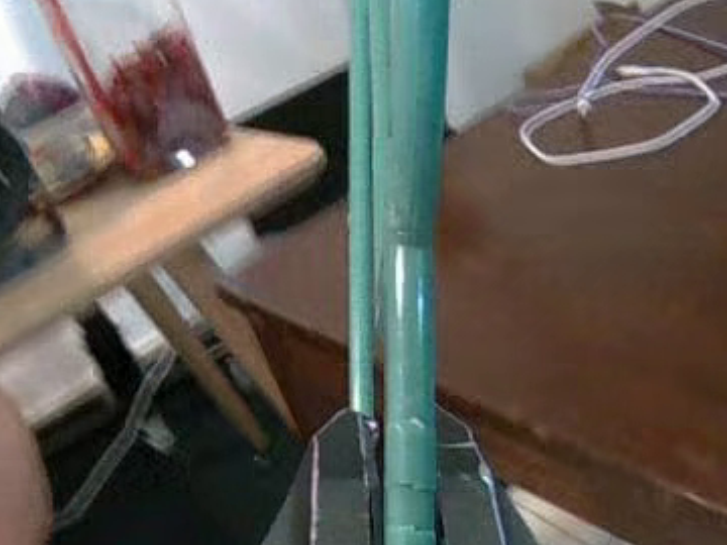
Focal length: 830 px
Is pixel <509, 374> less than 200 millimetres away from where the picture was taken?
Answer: No.
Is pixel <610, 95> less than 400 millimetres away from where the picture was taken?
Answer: No.
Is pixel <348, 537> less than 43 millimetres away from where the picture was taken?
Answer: No.
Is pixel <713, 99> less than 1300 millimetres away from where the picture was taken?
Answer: Yes.
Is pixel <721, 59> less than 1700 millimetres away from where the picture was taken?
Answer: Yes.
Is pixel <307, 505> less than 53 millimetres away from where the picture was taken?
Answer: No.
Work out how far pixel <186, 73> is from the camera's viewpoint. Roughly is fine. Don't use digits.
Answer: Nine hundred three millimetres.
